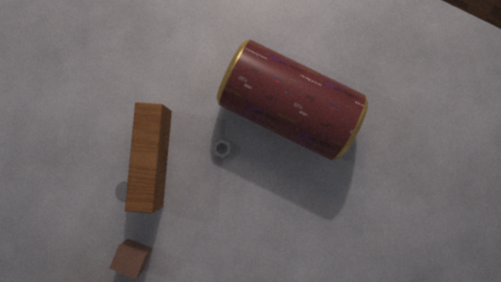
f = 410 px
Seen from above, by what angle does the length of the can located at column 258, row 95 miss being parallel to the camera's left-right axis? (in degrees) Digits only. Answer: 26
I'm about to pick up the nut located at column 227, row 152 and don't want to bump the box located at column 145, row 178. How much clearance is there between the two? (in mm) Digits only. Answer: 44
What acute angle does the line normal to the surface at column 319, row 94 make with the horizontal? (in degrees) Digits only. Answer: 74
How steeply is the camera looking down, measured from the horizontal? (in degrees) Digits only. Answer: 87
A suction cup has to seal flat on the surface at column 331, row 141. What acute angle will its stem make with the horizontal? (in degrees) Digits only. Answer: 50
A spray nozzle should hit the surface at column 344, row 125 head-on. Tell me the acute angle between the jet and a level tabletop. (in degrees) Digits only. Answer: 81
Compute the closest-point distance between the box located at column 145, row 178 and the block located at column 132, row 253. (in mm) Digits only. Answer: 34
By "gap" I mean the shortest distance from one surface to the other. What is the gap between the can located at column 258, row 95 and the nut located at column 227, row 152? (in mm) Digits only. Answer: 31
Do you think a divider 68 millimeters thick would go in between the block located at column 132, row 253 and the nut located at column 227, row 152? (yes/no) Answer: yes
